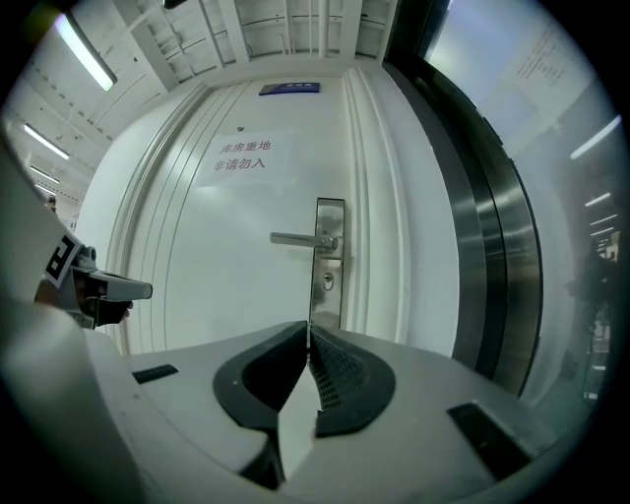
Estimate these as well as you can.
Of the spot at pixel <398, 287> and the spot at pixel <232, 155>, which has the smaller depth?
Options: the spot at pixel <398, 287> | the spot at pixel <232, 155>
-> the spot at pixel <398, 287>
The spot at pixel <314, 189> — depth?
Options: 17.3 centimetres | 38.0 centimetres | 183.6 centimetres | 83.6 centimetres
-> 38.0 centimetres
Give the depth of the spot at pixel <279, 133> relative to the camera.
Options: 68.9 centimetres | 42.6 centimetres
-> 42.6 centimetres
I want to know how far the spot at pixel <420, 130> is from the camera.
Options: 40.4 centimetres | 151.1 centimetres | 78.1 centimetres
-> 40.4 centimetres
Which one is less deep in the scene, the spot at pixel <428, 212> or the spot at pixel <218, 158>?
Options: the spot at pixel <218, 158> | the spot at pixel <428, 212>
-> the spot at pixel <428, 212>
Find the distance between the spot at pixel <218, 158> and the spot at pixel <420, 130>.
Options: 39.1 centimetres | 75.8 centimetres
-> 75.8 centimetres
